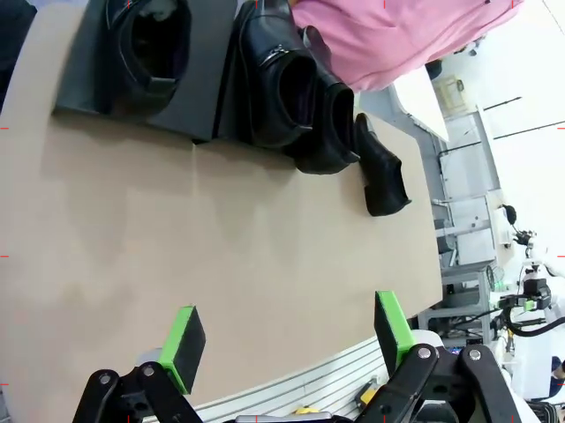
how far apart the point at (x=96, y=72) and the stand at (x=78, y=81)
25 mm
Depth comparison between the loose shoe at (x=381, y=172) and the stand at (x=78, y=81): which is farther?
the loose shoe
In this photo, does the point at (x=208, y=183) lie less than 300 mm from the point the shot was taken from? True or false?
false
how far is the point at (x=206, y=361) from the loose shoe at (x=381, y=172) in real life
559 mm
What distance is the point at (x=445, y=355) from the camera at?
98 mm
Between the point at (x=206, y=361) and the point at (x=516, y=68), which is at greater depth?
the point at (x=516, y=68)
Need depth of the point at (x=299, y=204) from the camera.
603 mm
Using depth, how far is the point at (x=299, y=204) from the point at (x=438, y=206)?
3760 mm
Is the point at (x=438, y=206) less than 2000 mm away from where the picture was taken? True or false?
false
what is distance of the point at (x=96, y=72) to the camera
301 mm
